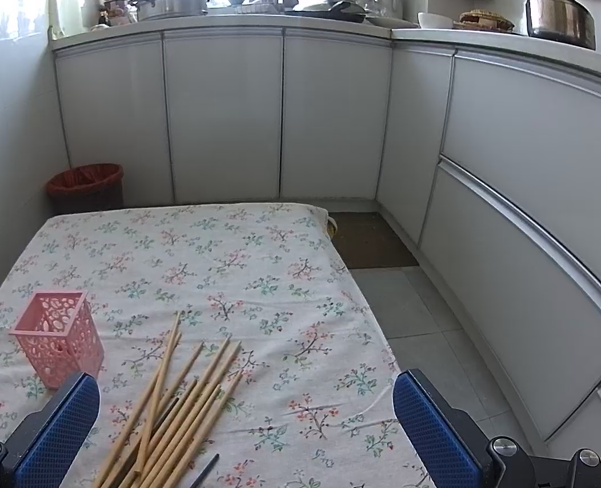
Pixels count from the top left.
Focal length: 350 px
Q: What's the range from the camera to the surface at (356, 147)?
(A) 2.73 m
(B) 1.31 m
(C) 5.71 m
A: (B)
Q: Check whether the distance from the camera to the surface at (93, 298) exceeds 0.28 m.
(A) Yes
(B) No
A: (A)
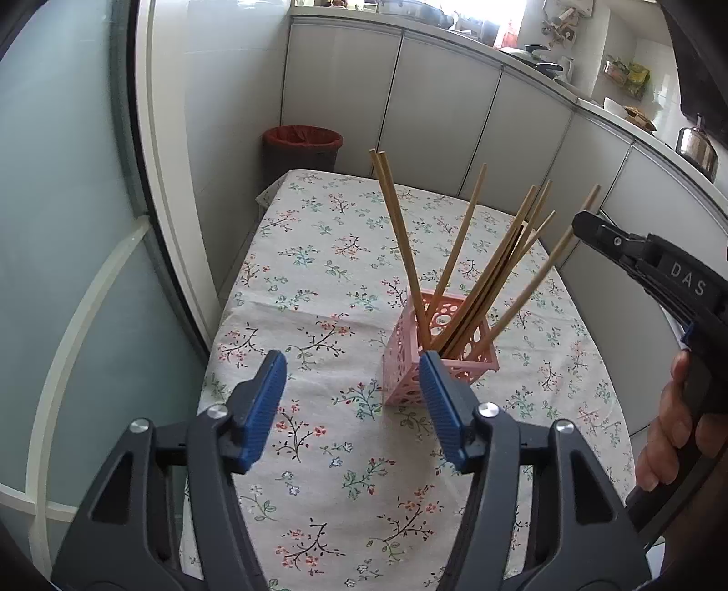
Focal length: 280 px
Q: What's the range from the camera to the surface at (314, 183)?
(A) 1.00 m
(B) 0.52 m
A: (B)
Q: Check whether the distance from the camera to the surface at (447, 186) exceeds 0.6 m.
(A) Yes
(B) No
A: (A)
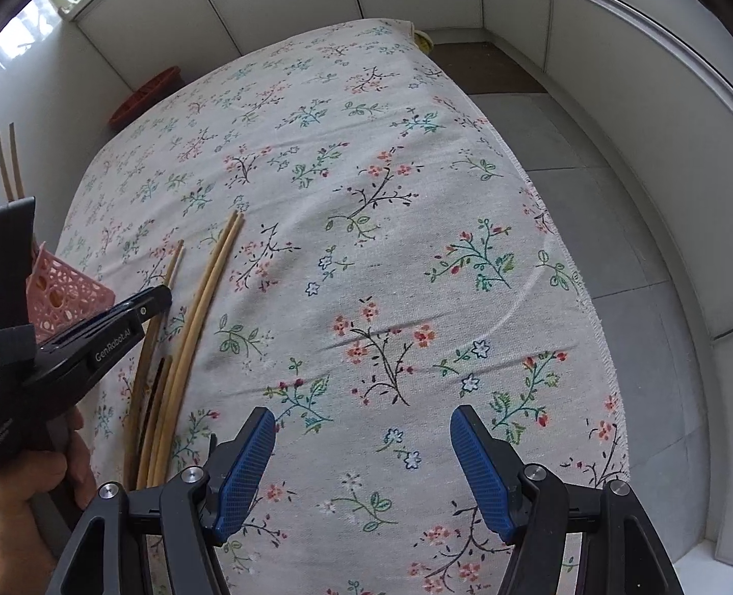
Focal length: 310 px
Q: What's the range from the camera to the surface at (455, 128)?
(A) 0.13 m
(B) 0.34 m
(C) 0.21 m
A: (C)
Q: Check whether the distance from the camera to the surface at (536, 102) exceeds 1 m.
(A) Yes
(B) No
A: (B)
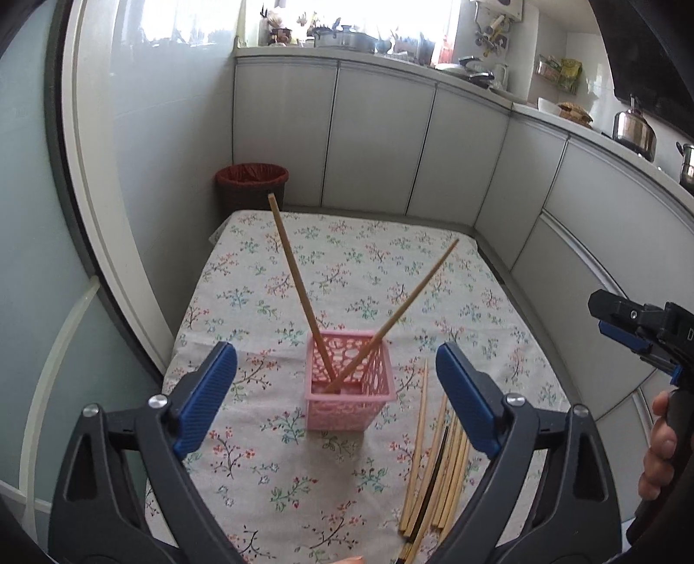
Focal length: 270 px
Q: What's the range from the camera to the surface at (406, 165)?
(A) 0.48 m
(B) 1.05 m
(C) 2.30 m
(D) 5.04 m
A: (B)
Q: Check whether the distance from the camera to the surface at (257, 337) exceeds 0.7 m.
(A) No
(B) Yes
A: (A)
